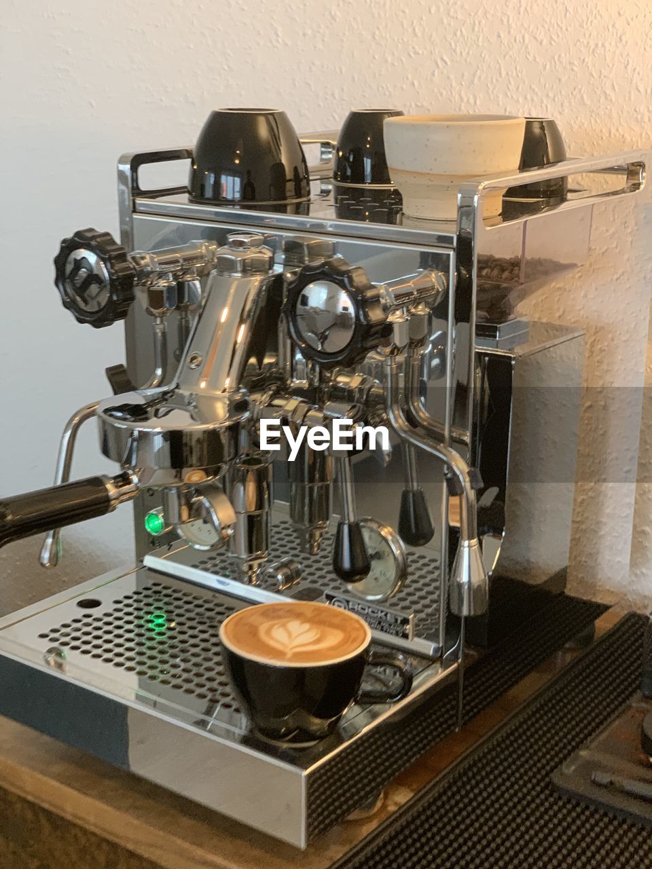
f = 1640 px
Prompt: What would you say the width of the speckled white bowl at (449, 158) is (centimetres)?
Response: 8.9 cm

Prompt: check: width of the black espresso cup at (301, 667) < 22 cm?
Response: yep

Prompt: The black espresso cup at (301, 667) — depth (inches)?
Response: 40.2 in

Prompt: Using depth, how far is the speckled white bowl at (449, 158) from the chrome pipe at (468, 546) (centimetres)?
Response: 25.0 cm

